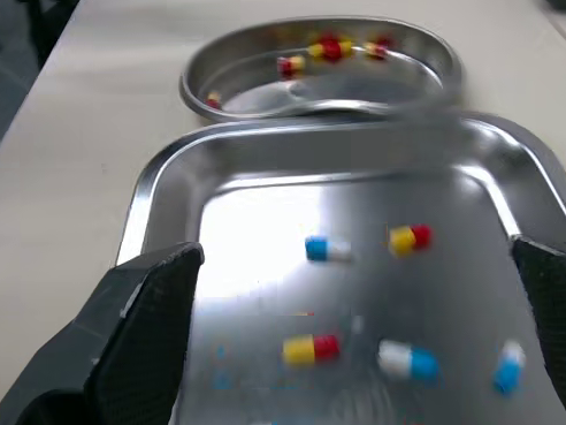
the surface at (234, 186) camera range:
255 millimetres
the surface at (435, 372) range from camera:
177 millimetres
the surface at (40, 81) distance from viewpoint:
345 millimetres
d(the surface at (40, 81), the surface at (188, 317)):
323 millimetres
